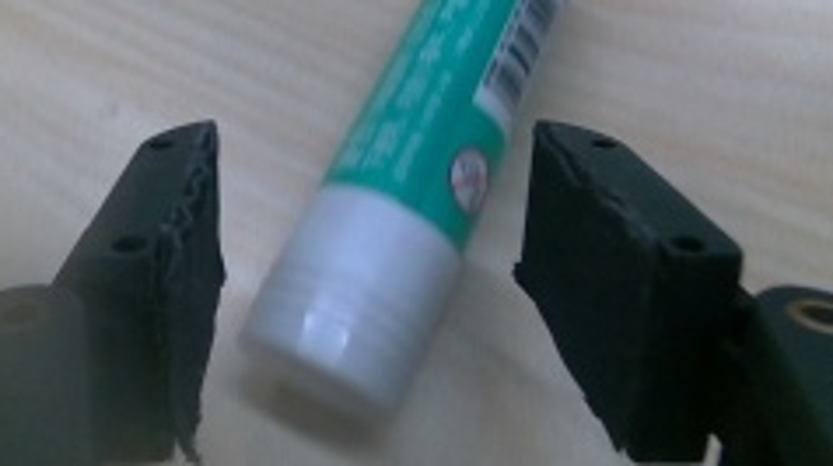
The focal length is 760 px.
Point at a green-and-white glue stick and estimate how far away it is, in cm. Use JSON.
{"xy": [428, 152], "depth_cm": 12.0}
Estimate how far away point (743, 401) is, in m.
0.068
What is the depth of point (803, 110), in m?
0.146
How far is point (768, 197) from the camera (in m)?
0.137
